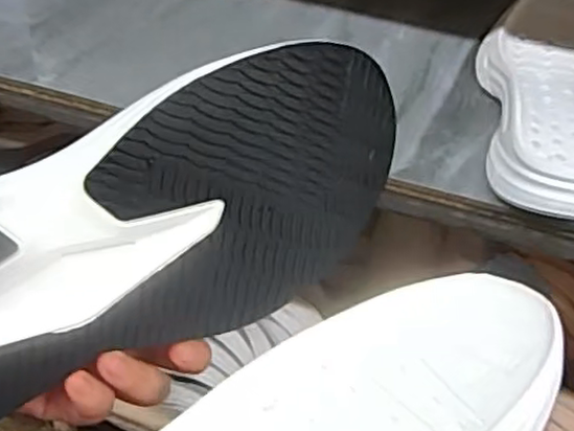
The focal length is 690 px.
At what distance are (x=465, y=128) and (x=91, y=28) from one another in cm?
34.4

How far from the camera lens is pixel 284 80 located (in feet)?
0.97

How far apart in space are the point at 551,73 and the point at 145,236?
0.45 m

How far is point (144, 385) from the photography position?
307 mm

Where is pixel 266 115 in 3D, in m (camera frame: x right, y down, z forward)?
(-0.009, -0.042, 0.297)

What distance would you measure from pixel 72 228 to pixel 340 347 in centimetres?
13.8

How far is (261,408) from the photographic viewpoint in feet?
1.03

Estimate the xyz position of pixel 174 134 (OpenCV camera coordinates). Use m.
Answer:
(-0.046, -0.033, 0.280)

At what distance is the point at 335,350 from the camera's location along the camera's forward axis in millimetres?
331

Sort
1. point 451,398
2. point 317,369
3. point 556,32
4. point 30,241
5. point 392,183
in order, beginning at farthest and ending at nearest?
point 556,32 > point 392,183 > point 317,369 > point 451,398 > point 30,241

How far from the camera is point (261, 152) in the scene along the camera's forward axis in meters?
0.30

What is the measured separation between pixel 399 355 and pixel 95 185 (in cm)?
15.5

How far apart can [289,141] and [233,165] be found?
0.03 m

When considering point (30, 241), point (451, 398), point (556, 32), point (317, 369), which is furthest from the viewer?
point (556, 32)

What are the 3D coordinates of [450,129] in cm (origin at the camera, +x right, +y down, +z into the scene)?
(13.5, -7.2, 60.4)

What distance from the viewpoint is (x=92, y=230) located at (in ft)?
0.92

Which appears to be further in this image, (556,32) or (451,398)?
(556,32)

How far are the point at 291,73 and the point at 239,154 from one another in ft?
0.13

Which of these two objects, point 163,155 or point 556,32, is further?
point 556,32

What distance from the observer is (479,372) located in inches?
11.90

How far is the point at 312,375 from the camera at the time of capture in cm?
32.5

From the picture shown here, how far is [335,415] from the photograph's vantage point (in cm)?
30.6
